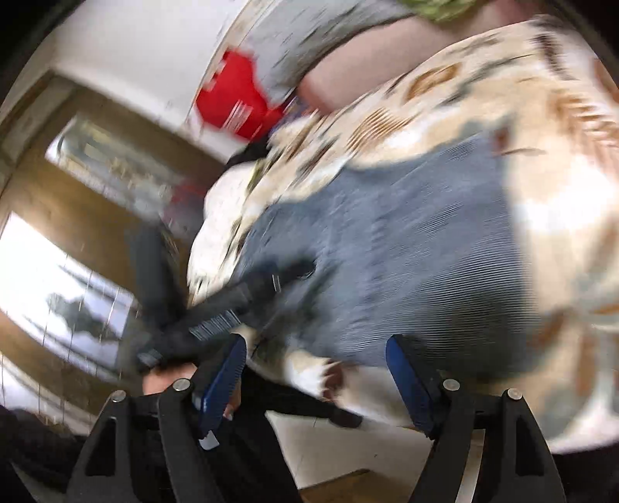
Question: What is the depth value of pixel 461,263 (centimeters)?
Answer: 13.0

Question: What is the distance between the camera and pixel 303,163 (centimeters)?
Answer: 52.2

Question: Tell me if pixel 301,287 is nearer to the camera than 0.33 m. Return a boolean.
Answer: True

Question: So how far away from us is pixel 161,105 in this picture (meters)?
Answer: 1.002

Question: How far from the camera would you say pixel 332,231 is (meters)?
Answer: 0.245

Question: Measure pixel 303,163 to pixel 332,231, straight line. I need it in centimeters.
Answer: 35.4

